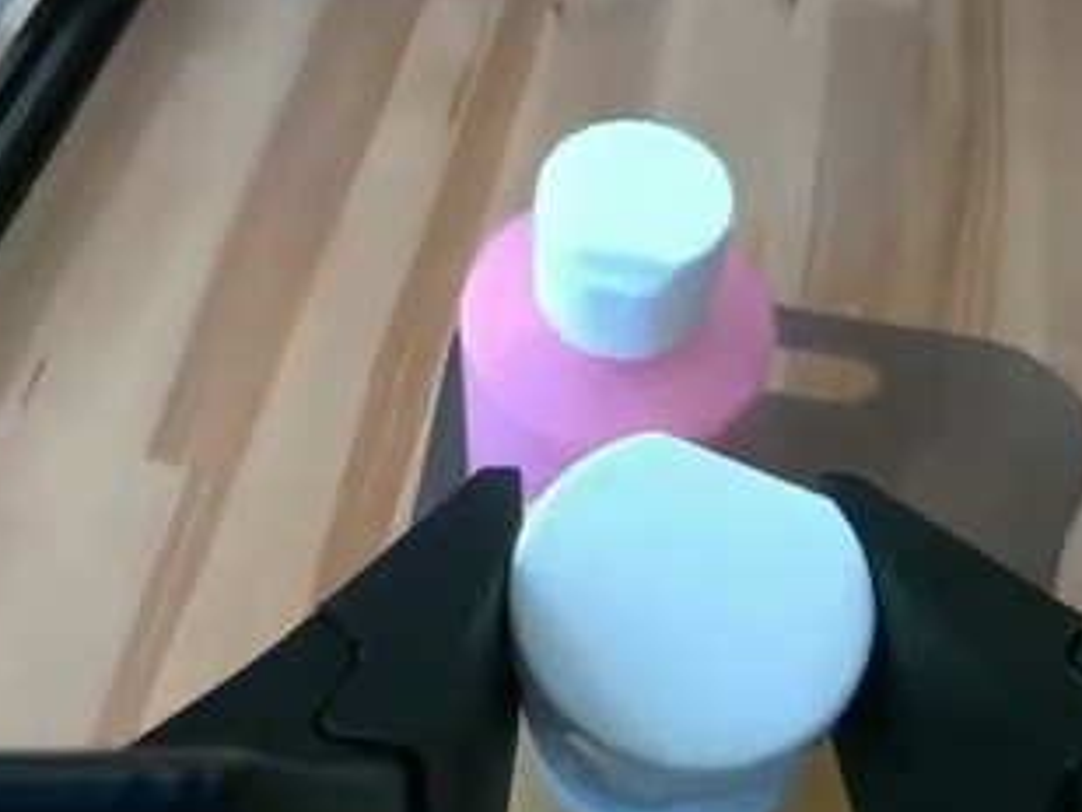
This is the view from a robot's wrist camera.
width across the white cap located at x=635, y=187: 0.03 m
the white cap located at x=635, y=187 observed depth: 0.16 m
